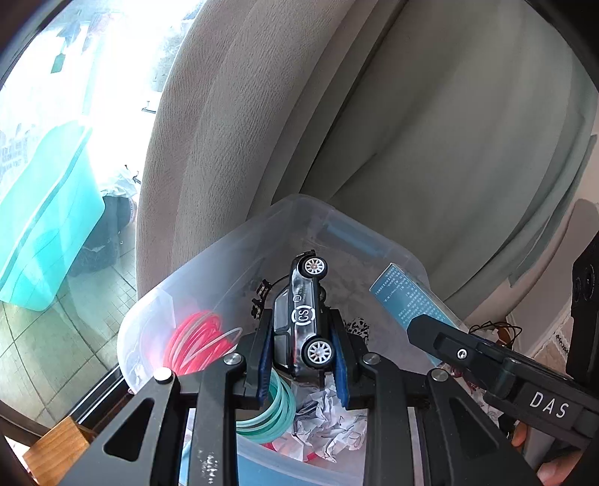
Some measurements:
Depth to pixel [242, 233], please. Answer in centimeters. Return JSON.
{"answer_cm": 19.2}

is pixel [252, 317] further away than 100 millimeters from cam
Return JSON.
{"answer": true}

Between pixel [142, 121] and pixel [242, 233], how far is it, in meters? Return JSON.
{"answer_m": 1.080}

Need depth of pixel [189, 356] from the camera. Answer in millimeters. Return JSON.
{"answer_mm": 130}

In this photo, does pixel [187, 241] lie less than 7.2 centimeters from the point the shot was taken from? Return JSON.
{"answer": false}

